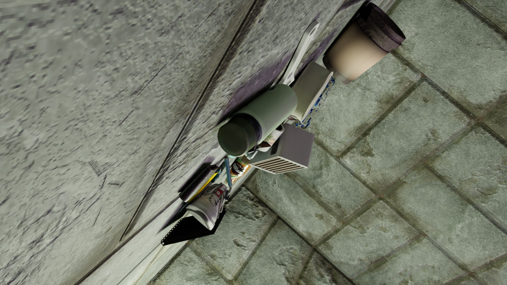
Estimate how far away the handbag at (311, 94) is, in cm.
112.7
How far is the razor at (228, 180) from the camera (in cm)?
106.7
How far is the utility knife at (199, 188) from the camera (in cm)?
104.2
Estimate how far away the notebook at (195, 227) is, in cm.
117.4
